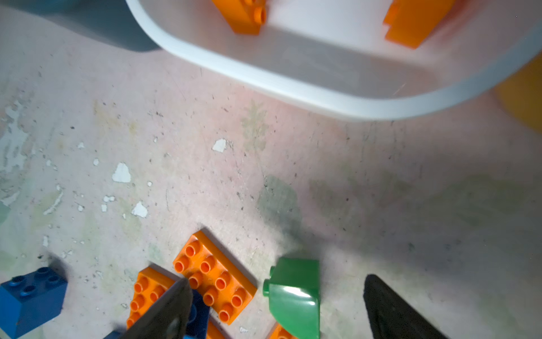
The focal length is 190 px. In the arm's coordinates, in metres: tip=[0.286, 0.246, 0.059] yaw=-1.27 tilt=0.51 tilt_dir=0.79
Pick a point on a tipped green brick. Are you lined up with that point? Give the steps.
Tipped green brick: pixel (294, 293)
Going straight down, the gripper lands at: (289, 248)
Gap right in the image ≈ 0.009 m
Gap up in the image ≈ -0.012 m
Image right, in the arm's axes = (cos(yaw), sin(yaw)) = (cos(-1.27), sin(-1.27)) = (0.296, -0.955)
Image up, in the arm's axes = (-sin(yaw), cos(yaw)) = (0.955, 0.296)
Move = gap right · image right + gap up · image up = 0.009 · (0.296, -0.955) + (-0.012) · (0.955, 0.296) = (-0.009, -0.012) m
Goal = tip + move = (0.286, 0.246) + (-0.009, -0.012) = (0.277, 0.234) m
Distance to move = √((-0.009)² + (-0.012)²) = 0.015 m
Lined up (within 0.02 m)? 0.015 < 0.02, so yes
